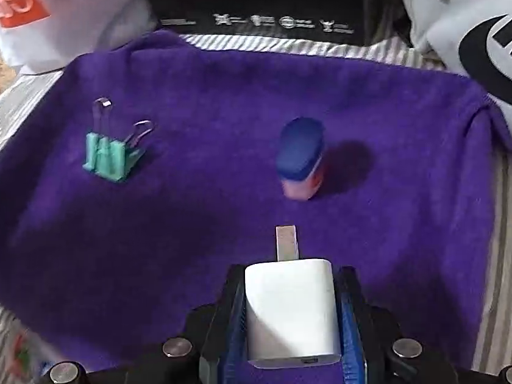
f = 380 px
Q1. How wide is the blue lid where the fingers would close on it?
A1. 2.1 centimetres

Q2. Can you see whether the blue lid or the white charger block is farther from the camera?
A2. The blue lid

